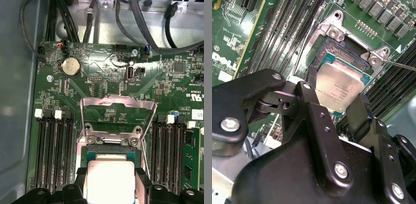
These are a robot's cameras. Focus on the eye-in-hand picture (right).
Q: Where along the depth axis is the cpu at [340, 87], counting from the camera? In inches, please.
A: 5.7 in
Q: Straight-line distance, the point at [212, 83] to the cpu at [340, 87]? In inches, please.
A: 5.6 in
Q: how far away is the point at [312, 162] from the point at [213, 26]
In inches, please.
A: 6.2 in
Q: Camera distance of the point at [213, 26]? In inches, please.
A: 6.2 in
Q: How far is the point at [326, 34] from where the picture was taken? In inches, please.
A: 5.9 in
Q: What is the distance between the point at [295, 62] and the point at [274, 40], measured point to point? In inches, please.
A: 1.1 in
Q: which one is more distant the point at [303, 159] or the point at [212, 83]
A: The point at [212, 83]
Q: Guess how far the point at [274, 40] is from the lens. In inches, please.
A: 6.2 in
